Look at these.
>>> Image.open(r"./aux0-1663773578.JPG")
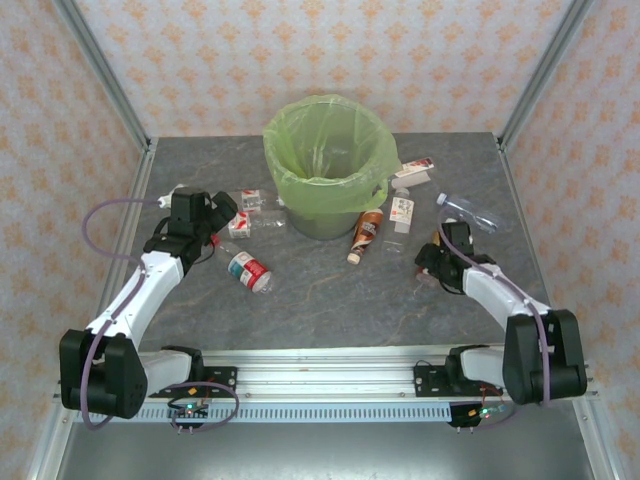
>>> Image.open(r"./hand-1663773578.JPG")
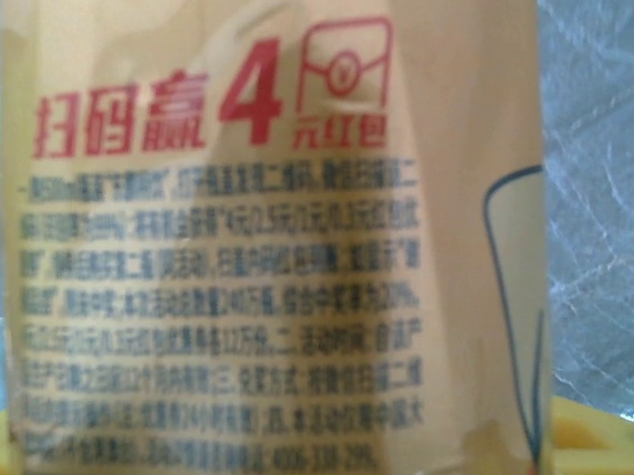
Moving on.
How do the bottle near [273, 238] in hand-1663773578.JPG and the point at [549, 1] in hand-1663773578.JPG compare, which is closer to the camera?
the bottle near [273, 238] in hand-1663773578.JPG
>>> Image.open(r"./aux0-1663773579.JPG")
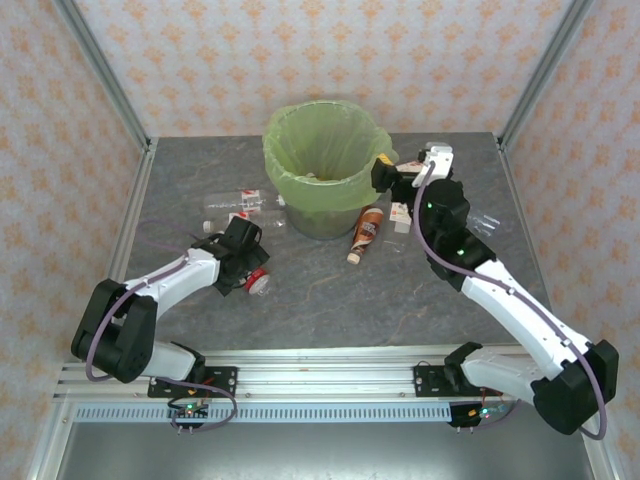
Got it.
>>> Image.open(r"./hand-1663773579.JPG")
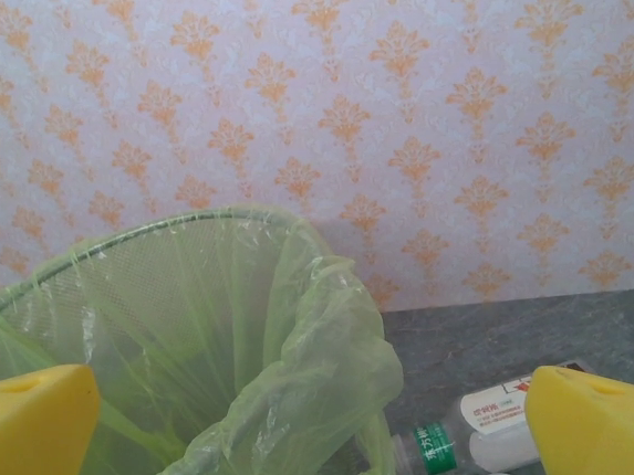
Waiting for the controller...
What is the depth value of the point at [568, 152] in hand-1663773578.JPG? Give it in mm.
approx. 105 mm
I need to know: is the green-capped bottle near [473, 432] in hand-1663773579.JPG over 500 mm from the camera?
no
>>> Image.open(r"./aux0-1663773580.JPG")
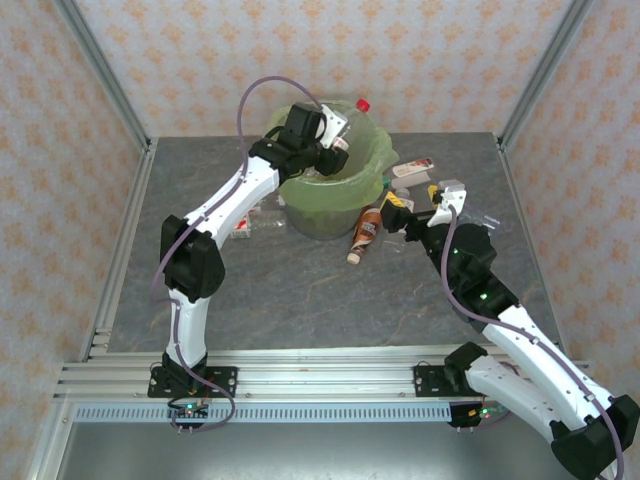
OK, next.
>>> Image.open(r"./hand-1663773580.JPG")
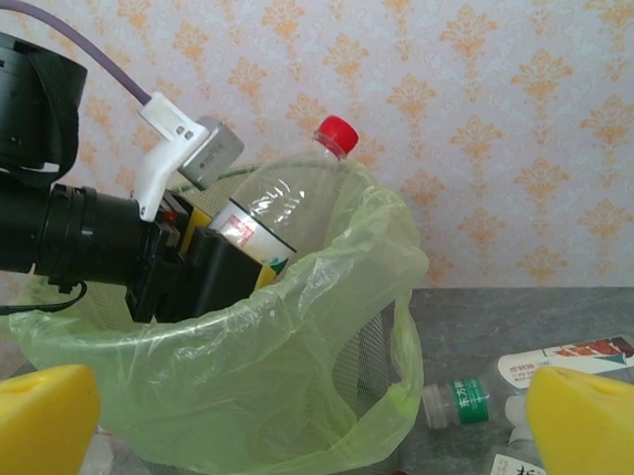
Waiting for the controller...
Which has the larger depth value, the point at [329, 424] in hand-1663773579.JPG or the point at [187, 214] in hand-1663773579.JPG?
the point at [187, 214] in hand-1663773579.JPG
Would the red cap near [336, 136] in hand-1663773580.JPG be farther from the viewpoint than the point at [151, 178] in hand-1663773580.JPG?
yes
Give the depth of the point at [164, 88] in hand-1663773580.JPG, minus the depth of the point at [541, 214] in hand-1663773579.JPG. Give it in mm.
116 mm
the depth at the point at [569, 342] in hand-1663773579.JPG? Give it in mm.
approx. 506 mm
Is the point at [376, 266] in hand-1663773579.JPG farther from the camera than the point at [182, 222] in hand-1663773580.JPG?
yes
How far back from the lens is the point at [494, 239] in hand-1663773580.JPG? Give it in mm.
approx. 587 mm
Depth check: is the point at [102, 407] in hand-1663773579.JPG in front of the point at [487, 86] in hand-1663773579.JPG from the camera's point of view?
yes
